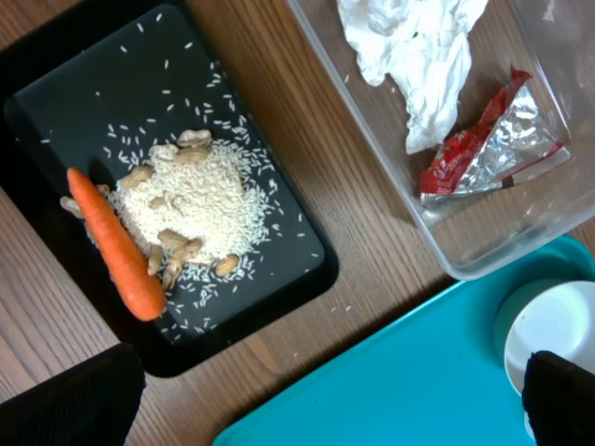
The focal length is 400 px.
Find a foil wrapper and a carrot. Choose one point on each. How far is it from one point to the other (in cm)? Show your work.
Foil wrapper: pixel (497, 155), depth ≈ 31.2 cm
Carrot: pixel (139, 285), depth ≈ 32.4 cm
Gap in the image plane ≈ 30.2 cm
Depth gap = 32.4 − 31.2 = 1.2 cm
Distance = √(gap in the image plane² + depth gap²) = √(30.2² + 1.2²) = 30.2 cm
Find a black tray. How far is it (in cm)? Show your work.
Pixel: (78, 79)
Opposite edges: (45, 24), (237, 340)
Span in the image = √((237 − 45)² + (340 − 24)²) = 370 px
True span ≈ 27.6 cm
Distance = focal length × true span / span in the image = 400 × 27.6 / 370 = 29.8 cm
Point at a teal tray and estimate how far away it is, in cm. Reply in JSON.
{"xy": [414, 389], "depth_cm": 39.0}
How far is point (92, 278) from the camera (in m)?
0.327
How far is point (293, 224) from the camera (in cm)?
35.1
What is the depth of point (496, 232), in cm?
36.8
